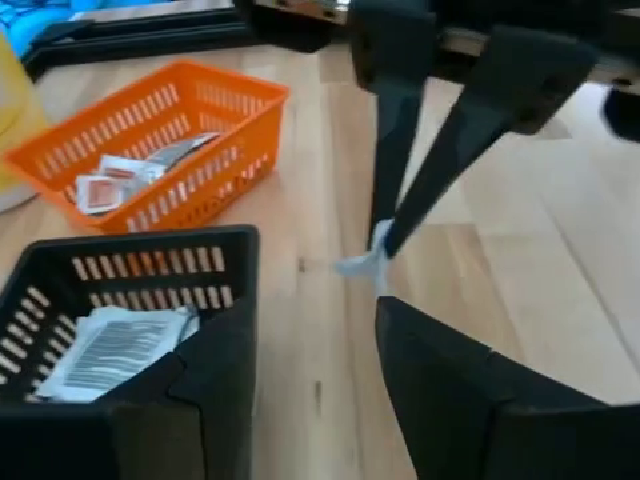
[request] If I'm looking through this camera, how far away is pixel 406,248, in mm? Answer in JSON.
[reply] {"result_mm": 259}
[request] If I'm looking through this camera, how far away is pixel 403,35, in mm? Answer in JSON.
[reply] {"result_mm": 140}
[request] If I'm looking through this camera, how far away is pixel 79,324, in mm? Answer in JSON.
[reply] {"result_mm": 213}
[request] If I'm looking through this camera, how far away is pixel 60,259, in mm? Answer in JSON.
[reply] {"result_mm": 199}
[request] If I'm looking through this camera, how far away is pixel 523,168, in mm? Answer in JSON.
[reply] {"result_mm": 305}
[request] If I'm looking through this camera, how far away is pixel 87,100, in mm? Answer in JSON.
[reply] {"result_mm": 421}
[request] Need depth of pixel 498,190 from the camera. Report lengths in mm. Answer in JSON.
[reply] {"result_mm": 291}
